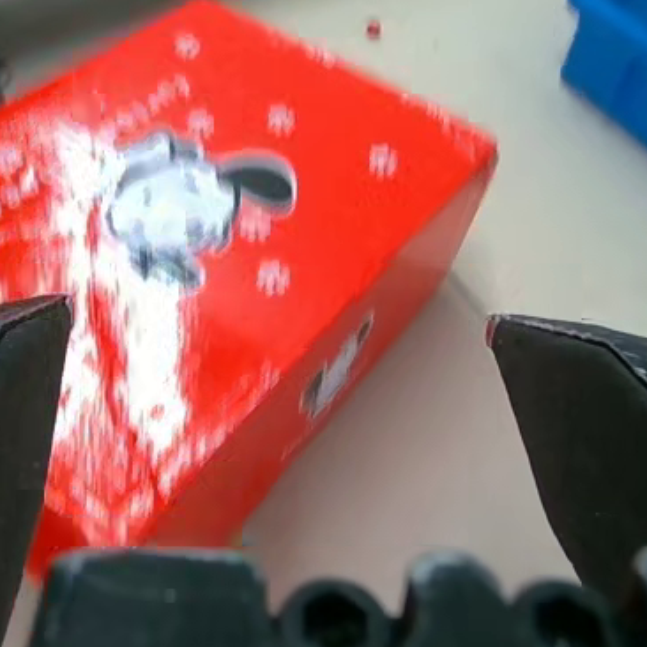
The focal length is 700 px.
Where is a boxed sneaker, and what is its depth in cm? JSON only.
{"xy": [244, 211], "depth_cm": 24.0}
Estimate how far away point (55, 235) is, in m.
0.228
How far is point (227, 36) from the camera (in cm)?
30.5
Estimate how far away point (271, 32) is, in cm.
30.7
